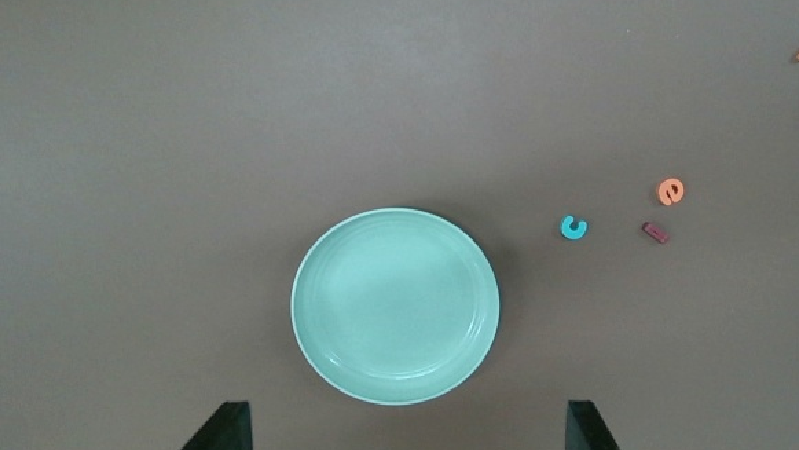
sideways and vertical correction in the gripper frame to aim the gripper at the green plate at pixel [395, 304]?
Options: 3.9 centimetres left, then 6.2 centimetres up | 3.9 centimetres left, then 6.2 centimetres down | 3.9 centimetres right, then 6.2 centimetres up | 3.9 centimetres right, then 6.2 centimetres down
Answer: 3.9 centimetres left, then 6.2 centimetres down
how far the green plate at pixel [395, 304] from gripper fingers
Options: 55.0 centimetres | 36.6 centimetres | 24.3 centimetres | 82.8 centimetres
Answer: 36.6 centimetres
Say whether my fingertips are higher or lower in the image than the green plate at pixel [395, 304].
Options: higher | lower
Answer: lower
